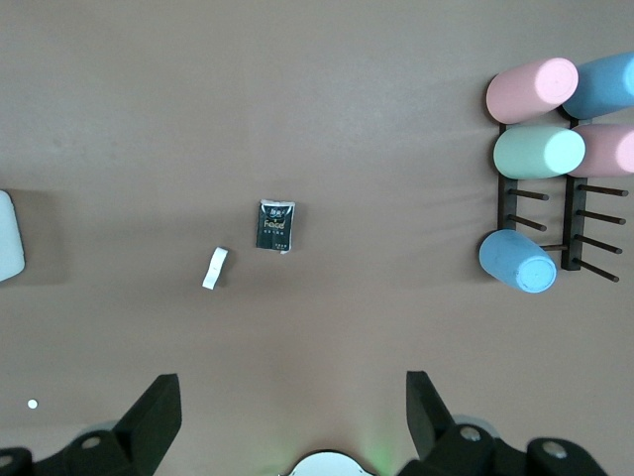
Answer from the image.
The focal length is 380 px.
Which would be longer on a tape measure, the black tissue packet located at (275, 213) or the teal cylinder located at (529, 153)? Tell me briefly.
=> Going with the teal cylinder.
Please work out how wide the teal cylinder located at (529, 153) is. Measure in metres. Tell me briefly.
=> Looks like 0.067 m.
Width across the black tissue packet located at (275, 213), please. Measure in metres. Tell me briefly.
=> I'd estimate 0.050 m.
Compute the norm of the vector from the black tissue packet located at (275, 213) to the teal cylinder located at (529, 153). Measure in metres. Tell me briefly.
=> Close to 0.361 m.
